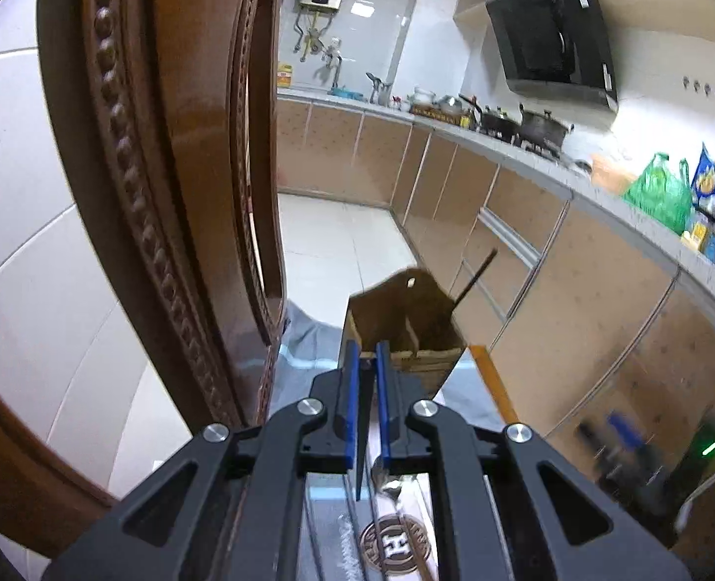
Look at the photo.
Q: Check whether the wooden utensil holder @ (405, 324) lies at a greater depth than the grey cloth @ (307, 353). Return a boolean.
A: false
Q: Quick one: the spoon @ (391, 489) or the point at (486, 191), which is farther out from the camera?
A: The point at (486, 191).
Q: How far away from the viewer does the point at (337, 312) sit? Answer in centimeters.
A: I'd estimate 124.5 cm.
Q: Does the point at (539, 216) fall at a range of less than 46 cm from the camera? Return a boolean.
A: false
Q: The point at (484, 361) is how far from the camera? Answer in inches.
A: Depth: 21.2 in.
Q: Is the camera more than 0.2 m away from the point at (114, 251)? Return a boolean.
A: false
